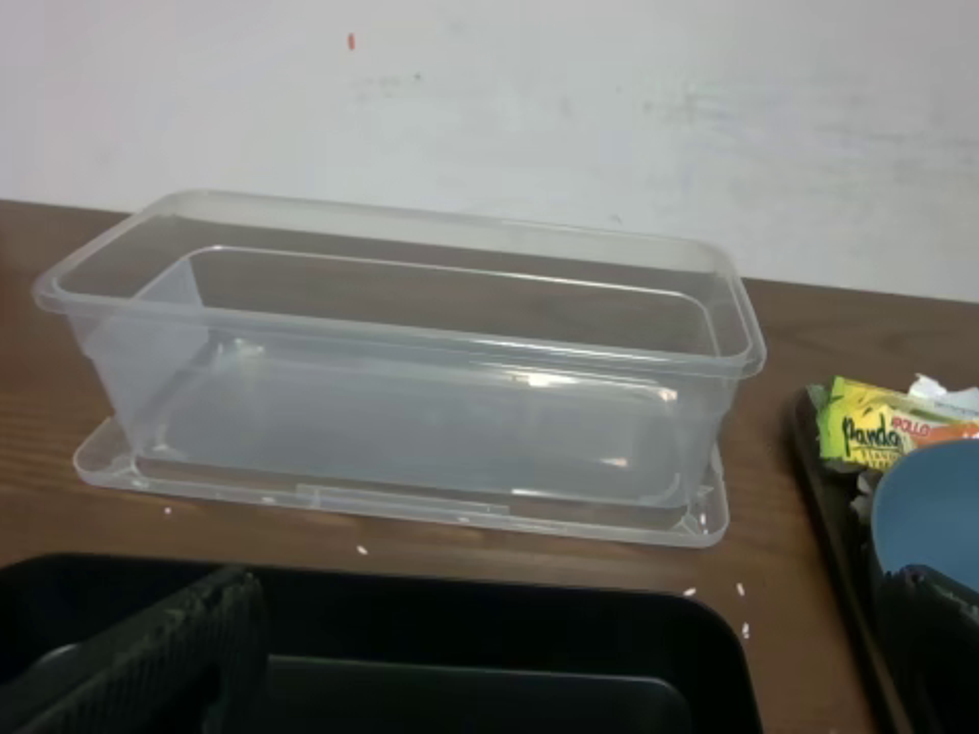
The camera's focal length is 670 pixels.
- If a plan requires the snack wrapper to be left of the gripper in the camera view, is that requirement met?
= no
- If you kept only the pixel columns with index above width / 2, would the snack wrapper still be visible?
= yes
